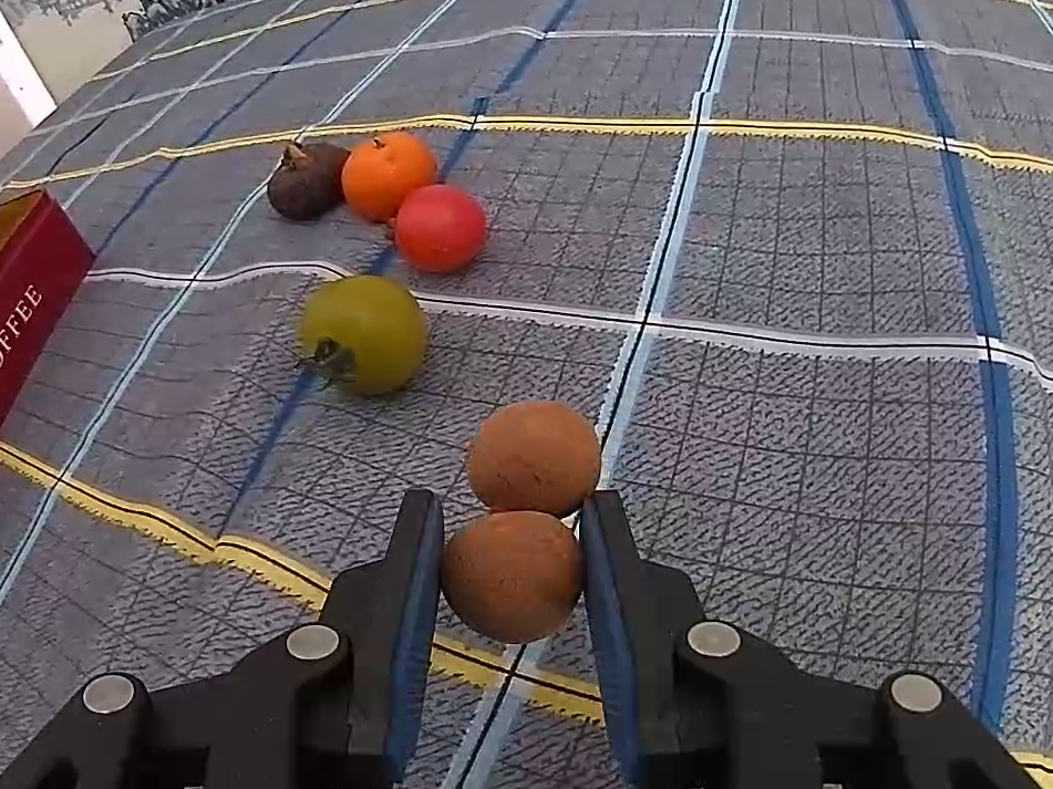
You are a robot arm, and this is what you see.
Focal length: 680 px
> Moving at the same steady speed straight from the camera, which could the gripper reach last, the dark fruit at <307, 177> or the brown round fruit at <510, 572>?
the dark fruit
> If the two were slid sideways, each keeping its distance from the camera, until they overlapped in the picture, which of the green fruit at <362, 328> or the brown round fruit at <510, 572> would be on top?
the brown round fruit
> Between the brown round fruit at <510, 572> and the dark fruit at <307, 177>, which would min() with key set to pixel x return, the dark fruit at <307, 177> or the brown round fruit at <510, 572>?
the dark fruit
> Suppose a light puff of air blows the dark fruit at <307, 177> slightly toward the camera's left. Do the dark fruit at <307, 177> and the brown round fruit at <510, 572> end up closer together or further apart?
further apart
